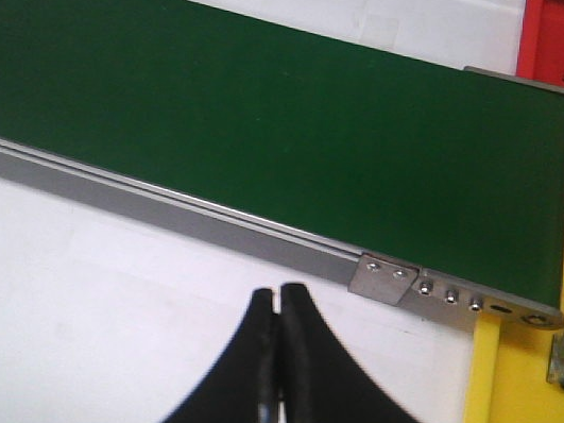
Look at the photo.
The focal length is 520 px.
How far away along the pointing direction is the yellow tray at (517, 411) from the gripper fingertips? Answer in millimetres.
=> 157 mm along the approach axis.
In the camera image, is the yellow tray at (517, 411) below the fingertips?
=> Yes.
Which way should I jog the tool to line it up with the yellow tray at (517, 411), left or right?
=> Right!
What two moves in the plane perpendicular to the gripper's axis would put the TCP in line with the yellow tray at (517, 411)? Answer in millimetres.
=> Move the gripper 145 mm right and 173 mm down.
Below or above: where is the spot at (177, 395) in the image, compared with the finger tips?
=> The spot at (177, 395) appears below the finger tips in the image.
